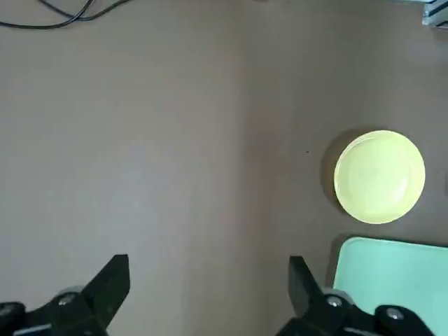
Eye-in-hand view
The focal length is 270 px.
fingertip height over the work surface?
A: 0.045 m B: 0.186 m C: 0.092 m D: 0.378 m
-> D
